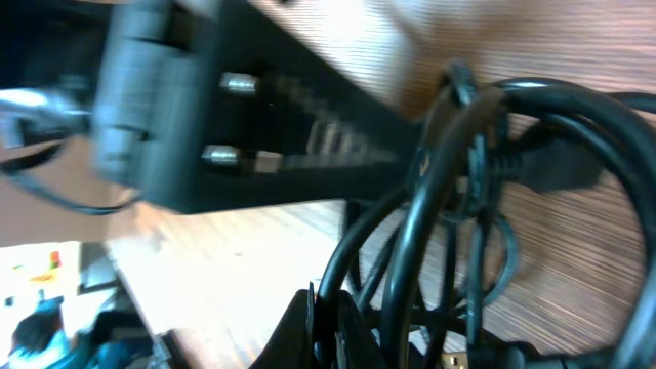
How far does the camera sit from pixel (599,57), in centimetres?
I'd say 13.3cm.
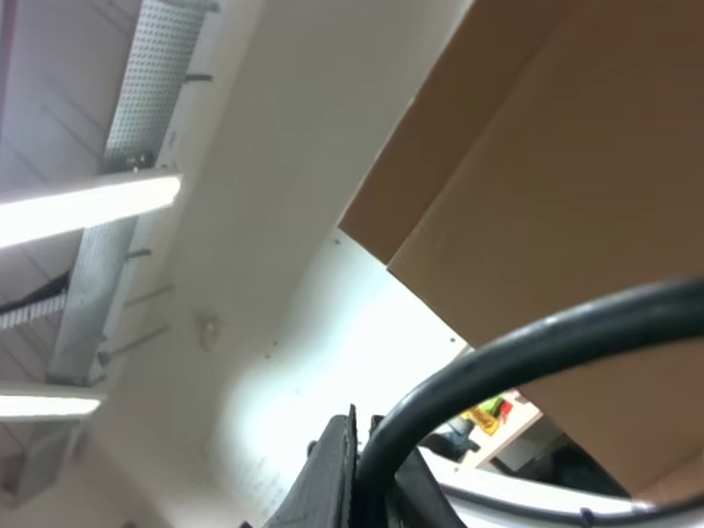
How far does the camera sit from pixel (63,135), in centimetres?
I'd say 196.7cm.
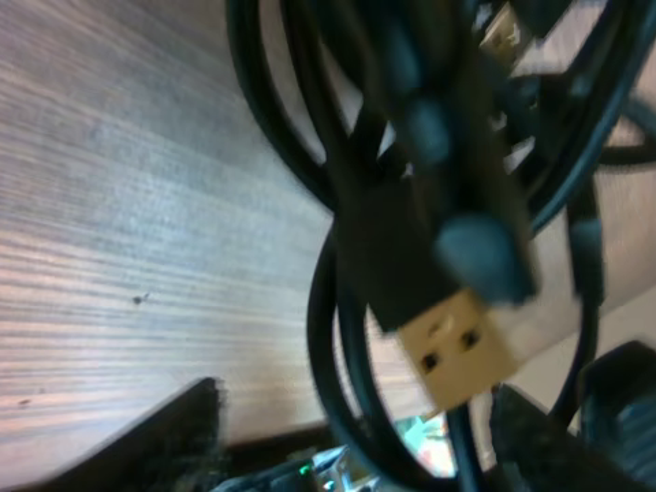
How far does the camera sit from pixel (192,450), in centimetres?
I'd say 8.1cm.
